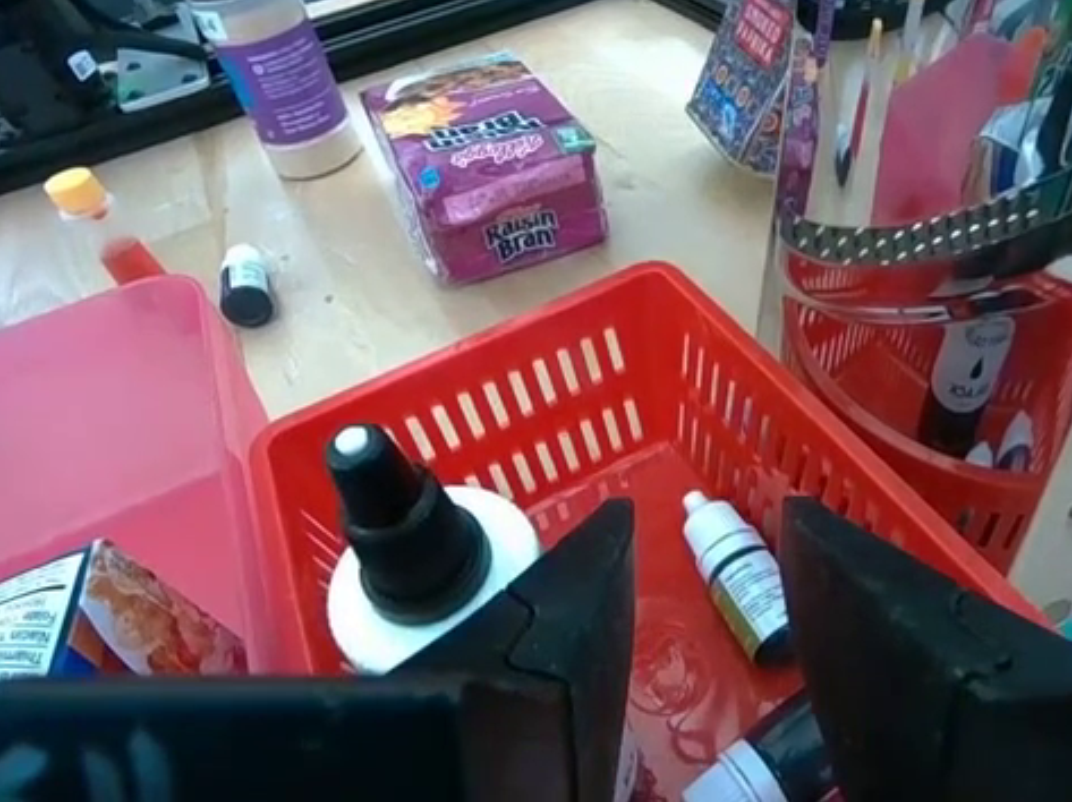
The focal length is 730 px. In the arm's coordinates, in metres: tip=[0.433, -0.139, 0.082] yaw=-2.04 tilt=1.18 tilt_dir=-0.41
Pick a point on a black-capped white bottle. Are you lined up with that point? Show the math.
Black-capped white bottle: at (409, 544)
Going straight down, the gripper lands at: (728, 732)
Gap right in the picture ~ -0.033 m
Gap up in the picture ~ -0.019 m (as if seen from straight overhead; perspective puts the point's pixel above the landing spot)
Picture right, in the arm's axes = (cos(yaw), sin(yaw)) = (cos(-2.04), sin(-2.04)) = (-0.452, -0.892)
Picture up, in the arm's axes = (-sin(yaw), cos(yaw)) = (0.892, -0.452)
Move = gap right * picture right + gap up * picture up = -0.033 * (-0.452, -0.892) + (-0.019) * (0.892, -0.452) = (-0.002, 0.038) m
New position = tip + move = (0.433, -0.139) + (-0.002, 0.038) = (0.431, -0.101) m
Distance to move = sqrt((-0.002)**2 + 0.038**2) = 0.038 m
Lined up (within 0.02 m)? 0.038 >= 0.02, so no
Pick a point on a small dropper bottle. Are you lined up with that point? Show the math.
Small dropper bottle: at (733, 572)
Going straight down, the gripper lands at: (728, 732)
Gap right in the picture ~ 0.004 m
Gap up in the picture ~ 0.029 m
Picture right, in the arm's axes = (cos(yaw), sin(yaw)) = (cos(-2.04), sin(-2.04)) = (-0.452, -0.892)
Picture up, in the arm's axes = (-sin(yaw), cos(yaw)) = (0.892, -0.452)
Move = gap right * picture right + gap up * picture up = 0.004 * (-0.452, -0.892) + 0.029 * (0.892, -0.452) = (0.024, -0.017) m
New position = tip + move = (0.433, -0.139) + (0.024, -0.017) = (0.457, -0.156) m
Distance to move = sqrt(0.024**2 + (-0.017)**2) = 0.029 m
Lined up (within 0.02 m)? 0.029 >= 0.02, so no
